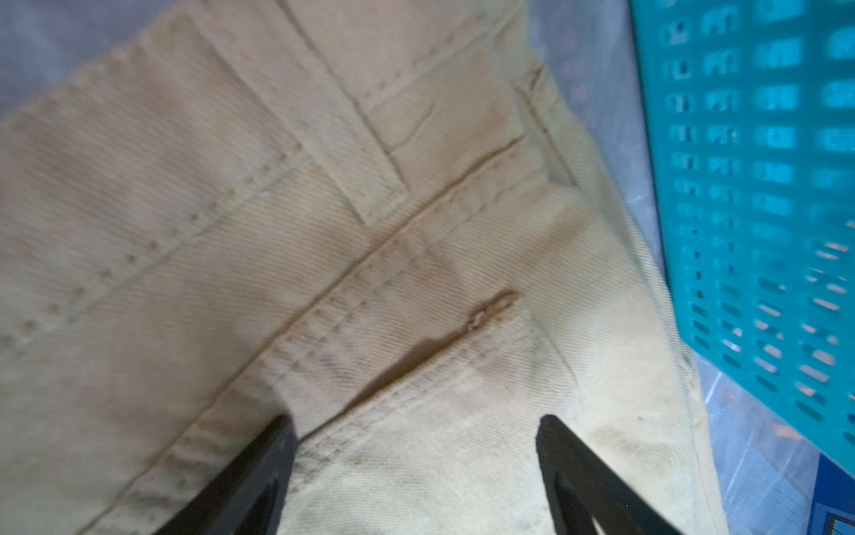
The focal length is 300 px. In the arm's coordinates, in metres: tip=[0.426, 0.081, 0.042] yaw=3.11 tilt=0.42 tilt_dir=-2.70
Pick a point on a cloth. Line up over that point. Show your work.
Cloth: at (316, 224)
Going straight down, the gripper lands at: (410, 413)
Offset right in the image ~ -0.024 m
Offset up in the image ~ 0.061 m
Image right, in the arm's axes = (cos(yaw), sin(yaw)) = (cos(3.11), sin(3.11)) = (-1.000, 0.032)
Image up, in the arm's axes = (-sin(yaw), cos(yaw)) = (-0.032, -1.000)
Move = offset right * image right + offset up * image up = -0.024 * (-1.000, 0.032) + 0.061 * (-0.032, -1.000) = (0.022, -0.062) m
New position = tip + move = (0.426, 0.081) + (0.022, -0.062) = (0.448, 0.019) m
Length of the move = sqrt(0.022**2 + (-0.062)**2) = 0.066 m
Lined up already (within 0.02 m)? 0.066 >= 0.02, so no
